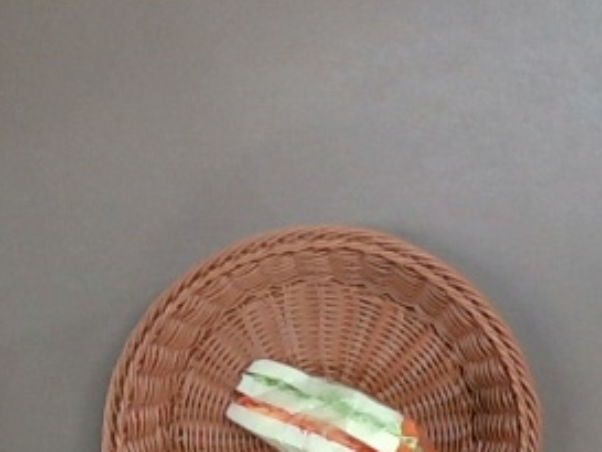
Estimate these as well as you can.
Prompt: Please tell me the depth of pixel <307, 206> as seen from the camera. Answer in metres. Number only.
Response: 0.623

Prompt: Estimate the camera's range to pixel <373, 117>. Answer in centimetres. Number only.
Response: 62.5

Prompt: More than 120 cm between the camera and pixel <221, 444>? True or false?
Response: false

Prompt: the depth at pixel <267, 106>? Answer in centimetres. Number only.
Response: 62.6

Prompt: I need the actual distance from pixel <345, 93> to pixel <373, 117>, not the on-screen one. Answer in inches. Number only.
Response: 1.1

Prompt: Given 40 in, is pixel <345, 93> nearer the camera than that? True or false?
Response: true

